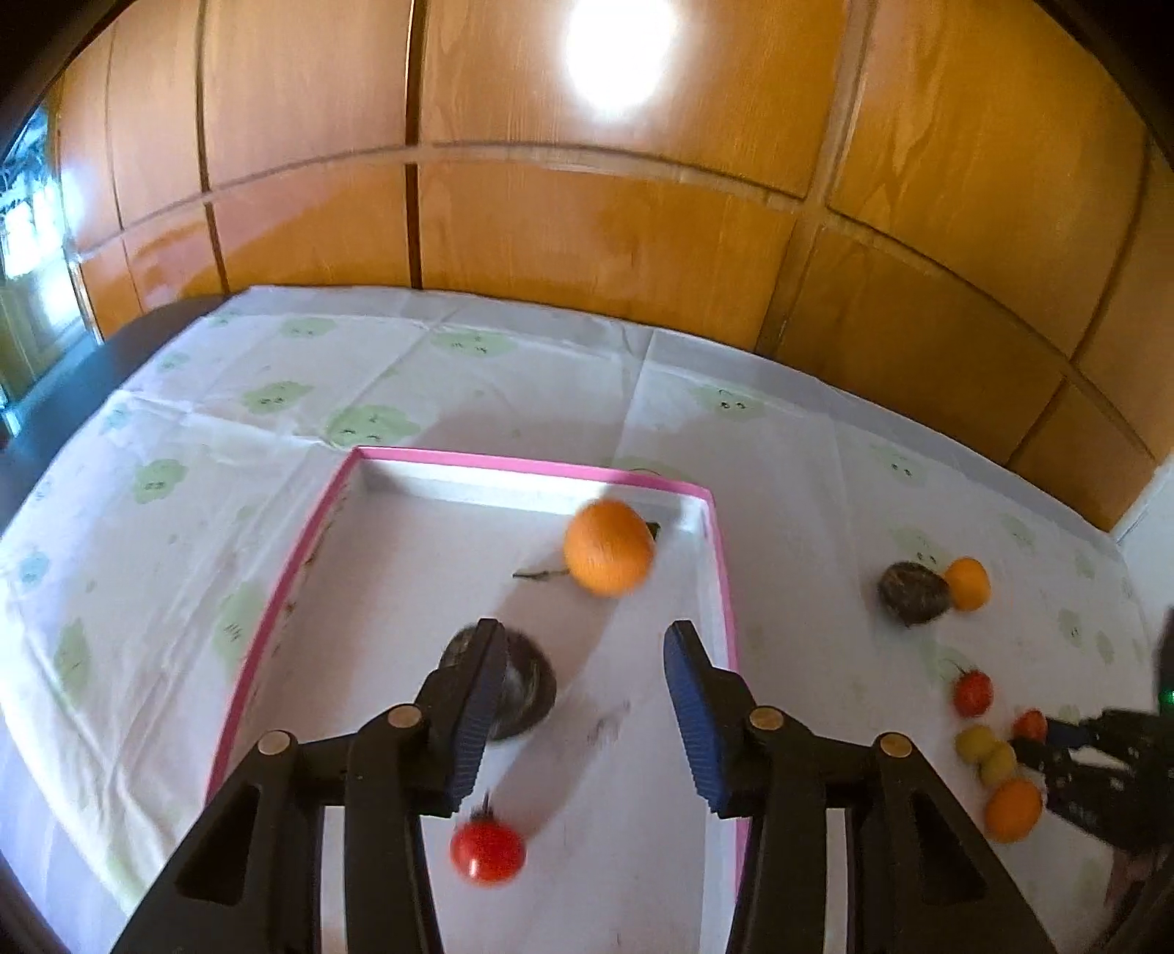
1. For the orange at column 609, row 544, the stationary target, which direction must the dark fruit at column 915, row 594 be moved horizontally in the image?
A. left
B. right
A.
2. Does the orange at column 609, row 544 measure narrower than 2.1 cm?
A. No
B. Yes
A.
